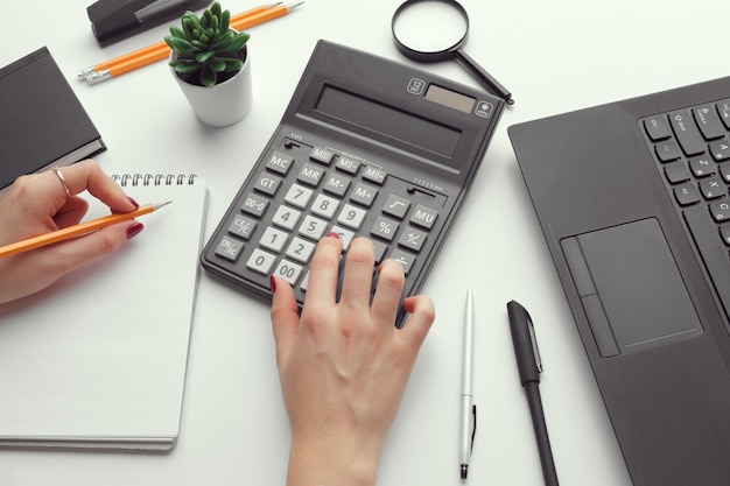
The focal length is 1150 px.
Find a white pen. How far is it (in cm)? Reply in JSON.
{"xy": [468, 392], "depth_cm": 79.1}
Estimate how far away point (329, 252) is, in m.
0.810
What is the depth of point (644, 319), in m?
0.792
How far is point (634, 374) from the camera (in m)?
0.776
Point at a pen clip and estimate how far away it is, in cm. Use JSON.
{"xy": [534, 343], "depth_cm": 80.6}
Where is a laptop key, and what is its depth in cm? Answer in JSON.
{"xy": [687, 133], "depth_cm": 83.4}
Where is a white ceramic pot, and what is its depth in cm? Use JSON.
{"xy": [220, 97], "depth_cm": 86.9}
